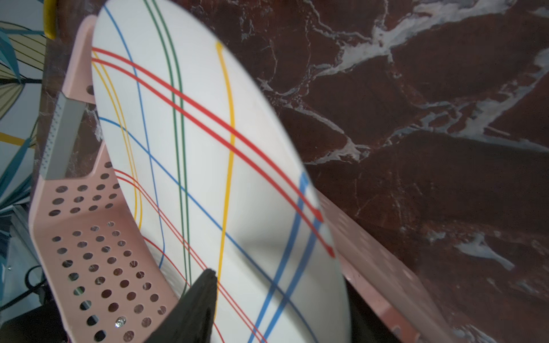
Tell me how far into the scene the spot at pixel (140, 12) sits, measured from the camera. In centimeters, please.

about 7.7 cm

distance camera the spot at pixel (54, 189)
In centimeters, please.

about 18.6 cm

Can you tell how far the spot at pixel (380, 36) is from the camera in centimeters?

about 13.5 cm

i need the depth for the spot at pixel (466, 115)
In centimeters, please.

about 11.7 cm

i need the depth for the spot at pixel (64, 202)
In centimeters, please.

about 19.9 cm

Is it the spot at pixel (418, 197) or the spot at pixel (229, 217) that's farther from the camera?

the spot at pixel (418, 197)

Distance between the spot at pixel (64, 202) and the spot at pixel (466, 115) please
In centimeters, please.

about 34.8 cm

